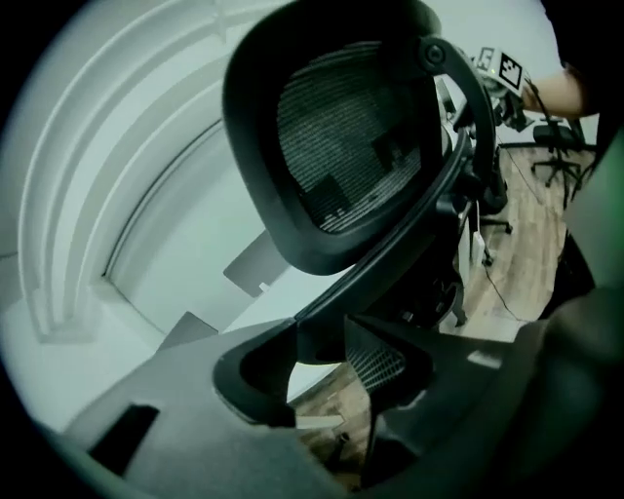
What is the depth value of the point at x=199, y=232 in millimetres? Digits only.
=> 828
Compute the norm of the vector from the point at x=214, y=262 to the point at x=246, y=200. Answer in millimetres. Digits only.
=> 485
Report the point-to-point distance between the point at x=218, y=134 and the point at x=190, y=251. Answer in millimetres. Digits only.
=> 811
How far away does the point at x=239, y=235 sit from the point where this was shot in millimetres? Digits only.
=> 931
Say the depth of the point at x=246, y=200. Answer in millimetres. Digits only.
=> 899
How far away does the point at x=218, y=134 sit from the point where this was shot in millimetres? Digits only.
=> 727
Depth reading at the point at x=228, y=169 in millimetres? Digits only.
=> 810
how far away is the point at x=190, y=251 from the camera in this shot
Answer in millimetres. Digits only.
=> 829
